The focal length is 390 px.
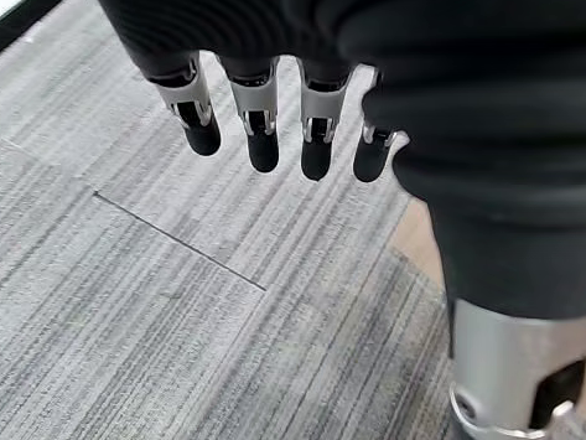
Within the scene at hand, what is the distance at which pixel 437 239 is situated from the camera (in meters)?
0.06

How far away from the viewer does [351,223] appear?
0.56m

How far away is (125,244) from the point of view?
517 millimetres

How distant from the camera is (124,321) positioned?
46.9cm

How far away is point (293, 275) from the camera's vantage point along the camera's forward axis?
0.51 m

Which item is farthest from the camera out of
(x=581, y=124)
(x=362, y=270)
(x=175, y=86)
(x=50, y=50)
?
(x=50, y=50)

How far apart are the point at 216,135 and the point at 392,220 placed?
42.6cm

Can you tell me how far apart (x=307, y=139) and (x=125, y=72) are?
1.908 ft

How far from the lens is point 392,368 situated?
0.47m

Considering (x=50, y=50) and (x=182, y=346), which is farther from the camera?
(x=50, y=50)

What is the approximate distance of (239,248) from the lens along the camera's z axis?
52.8 cm

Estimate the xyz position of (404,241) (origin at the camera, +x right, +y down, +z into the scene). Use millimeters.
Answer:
(149, 29, 522)

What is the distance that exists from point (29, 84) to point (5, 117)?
6.8 centimetres

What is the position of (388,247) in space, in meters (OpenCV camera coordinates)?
(0.134, 0.039, 0.546)

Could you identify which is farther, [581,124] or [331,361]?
[331,361]

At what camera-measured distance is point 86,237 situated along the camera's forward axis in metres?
0.52

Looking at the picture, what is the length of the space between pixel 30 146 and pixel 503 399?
676 millimetres

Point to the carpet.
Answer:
(68,319)
